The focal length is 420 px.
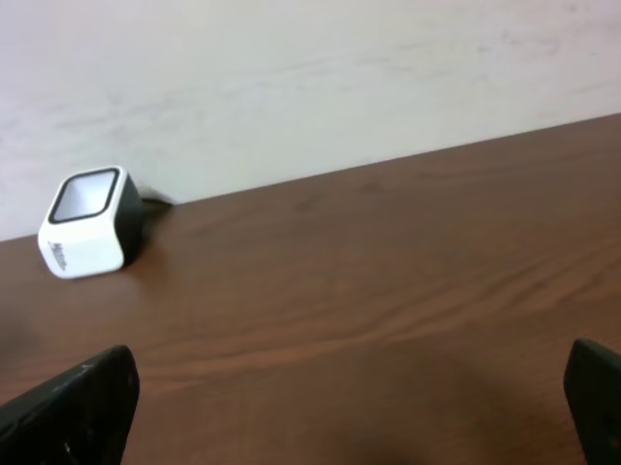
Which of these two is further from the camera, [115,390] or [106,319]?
[106,319]

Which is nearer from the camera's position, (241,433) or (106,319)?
(241,433)

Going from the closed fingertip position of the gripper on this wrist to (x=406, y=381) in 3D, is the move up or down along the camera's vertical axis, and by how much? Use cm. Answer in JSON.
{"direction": "down", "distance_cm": 6.7}

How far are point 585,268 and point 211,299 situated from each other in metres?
0.34

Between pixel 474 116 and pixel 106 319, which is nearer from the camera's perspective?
pixel 106 319

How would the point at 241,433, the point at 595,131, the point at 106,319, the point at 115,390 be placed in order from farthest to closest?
the point at 595,131 > the point at 106,319 > the point at 241,433 > the point at 115,390

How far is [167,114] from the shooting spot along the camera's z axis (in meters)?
0.56

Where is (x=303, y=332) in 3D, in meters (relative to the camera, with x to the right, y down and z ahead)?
(-0.005, 0.082, 0.347)

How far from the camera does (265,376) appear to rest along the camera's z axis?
0.32 metres

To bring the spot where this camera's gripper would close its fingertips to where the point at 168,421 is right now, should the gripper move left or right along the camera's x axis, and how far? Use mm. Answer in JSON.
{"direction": "left", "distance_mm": 106}

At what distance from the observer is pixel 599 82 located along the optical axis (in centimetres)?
55.7

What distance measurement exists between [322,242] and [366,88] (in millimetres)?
229

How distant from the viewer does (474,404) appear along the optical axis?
0.828 feet

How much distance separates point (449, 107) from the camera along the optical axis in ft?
1.86

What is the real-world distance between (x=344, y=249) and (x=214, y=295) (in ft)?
0.45

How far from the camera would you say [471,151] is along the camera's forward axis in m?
0.58

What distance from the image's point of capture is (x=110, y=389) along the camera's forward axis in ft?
0.28

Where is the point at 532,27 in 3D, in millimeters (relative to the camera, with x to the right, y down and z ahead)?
(289, -268, 520)

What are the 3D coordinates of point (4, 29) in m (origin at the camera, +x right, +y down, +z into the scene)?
(-0.346, -0.232, 0.503)

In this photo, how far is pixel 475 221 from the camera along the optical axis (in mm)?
428

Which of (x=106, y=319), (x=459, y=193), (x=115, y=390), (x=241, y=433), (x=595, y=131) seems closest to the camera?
(x=115, y=390)

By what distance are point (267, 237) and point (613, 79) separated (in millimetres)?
533

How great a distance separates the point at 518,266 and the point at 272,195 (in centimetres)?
34.8

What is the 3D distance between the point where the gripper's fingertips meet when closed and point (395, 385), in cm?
20.4

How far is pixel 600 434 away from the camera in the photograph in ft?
0.26

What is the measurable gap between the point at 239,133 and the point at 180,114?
7.8cm

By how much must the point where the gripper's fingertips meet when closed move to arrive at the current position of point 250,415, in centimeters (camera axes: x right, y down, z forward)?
(-4.8, 9.0, 19.4)
